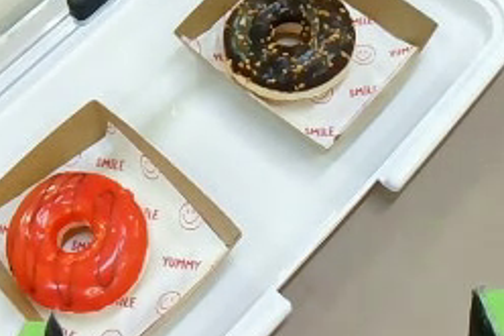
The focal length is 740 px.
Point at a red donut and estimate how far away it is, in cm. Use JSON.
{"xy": [70, 280], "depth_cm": 42.7}
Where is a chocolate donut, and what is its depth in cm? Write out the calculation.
Location: (289, 33)
Endpoints: (224, 41), (354, 41)
Apparent size = 354 - 224 = 130 px
True size: about 9.0 cm
Depth = focal length * true size / apparent size = 740 * 9.0 / 130 = 51.2 cm
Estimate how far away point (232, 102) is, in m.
0.513
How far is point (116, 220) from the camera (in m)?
0.445
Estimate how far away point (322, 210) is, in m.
0.472
